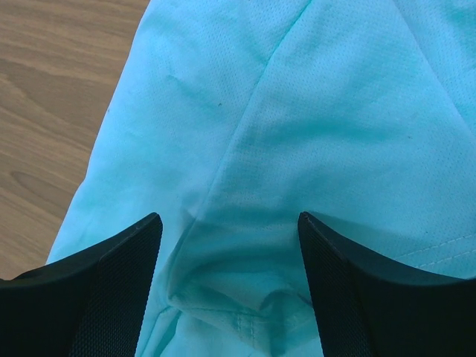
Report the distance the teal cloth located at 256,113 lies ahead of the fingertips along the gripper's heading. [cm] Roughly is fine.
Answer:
About 4 cm
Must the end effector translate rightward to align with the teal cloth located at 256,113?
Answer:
Yes
